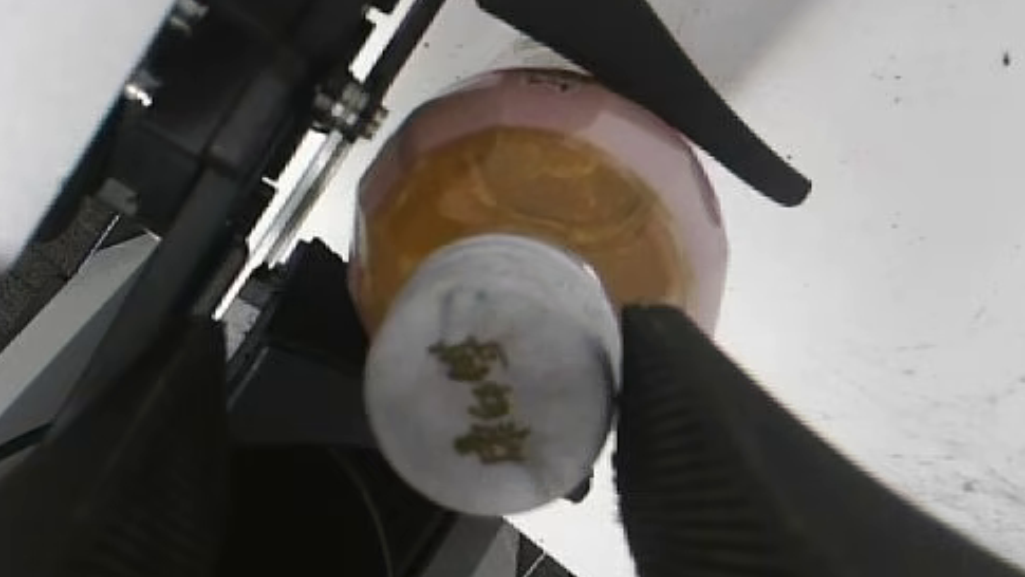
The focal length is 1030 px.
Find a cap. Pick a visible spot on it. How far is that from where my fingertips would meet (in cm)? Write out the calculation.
Where the fingertips would meet: at (423, 389), depth ≈ 12.1 cm
Cap: at (493, 373), depth ≈ 12.0 cm
Ahead = object depth - fingertip depth = 12.0 - 12.1 = -0.1 cm
Right of the fingertips ≈ 0.8 cm
Down from the fingertips ≈ -0.2 cm
Distance = sqrt(ahead^2 + right^2 + down^2) = sqrt((-0.1)^2 + 0.8^2 + (-0.2)^2) = 0.8 cm
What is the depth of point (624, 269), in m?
0.156
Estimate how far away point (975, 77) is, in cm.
30.6
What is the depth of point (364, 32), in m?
0.184
